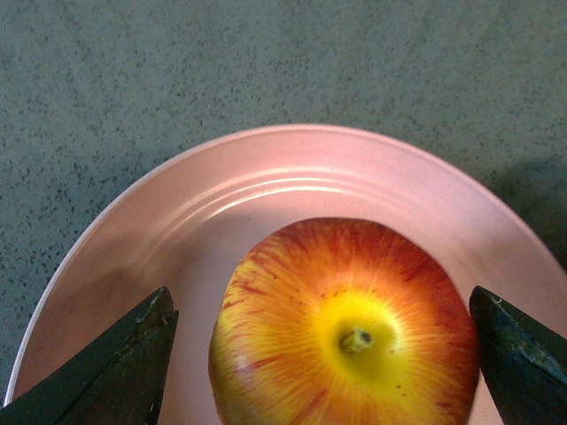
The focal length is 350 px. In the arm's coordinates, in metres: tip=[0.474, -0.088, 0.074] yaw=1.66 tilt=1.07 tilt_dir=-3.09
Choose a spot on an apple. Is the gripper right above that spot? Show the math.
Apple: at (343, 327)
Going straight down, the gripper lands at: (314, 291)
Offset right in the picture ≈ 0.004 m
Offset up in the picture ≈ -0.013 m
Picture right, in the arm's axes = (cos(yaw), sin(yaw)) = (cos(1.66), sin(1.66)) = (-0.089, 0.996)
Picture up, in the arm's axes = (-sin(yaw), cos(yaw)) = (-0.996, -0.089)
Move = offset right × picture right + offset up × picture up = 0.004 × (-0.089, 0.996) + (-0.013) × (-0.996, -0.089) = (0.013, 0.005) m
Goal = tip + move = (0.474, -0.088) + (0.013, 0.005) = (0.487, -0.083) m
Length of the move = √(0.013² + 0.005²) = 0.014 m
Lined up (within 0.02 m)? 0.014 < 0.02, so yes
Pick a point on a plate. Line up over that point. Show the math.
Plate: at (178, 232)
Going straight down, the gripper lands at: (314, 291)
Offset right in the picture ≈ -0.050 m
Offset up in the picture ≈ 0.037 m
Picture right, in the arm's axes = (cos(yaw), sin(yaw)) = (cos(1.66), sin(1.66)) = (-0.089, 0.996)
Picture up, in the arm's axes = (-sin(yaw), cos(yaw)) = (-0.996, -0.089)
Move = offset right × picture right + offset up × picture up = -0.050 × (-0.089, 0.996) + 0.037 × (-0.996, -0.089) = (-0.032, -0.053) m
Goal = tip + move = (0.474, -0.088) + (-0.032, -0.053) = (0.442, -0.141) m
Length of the move = √((-0.032)² + (-0.053)²) = 0.062 m
Lined up already (within 0.02 m)? 0.062 ≥ 0.02, so no
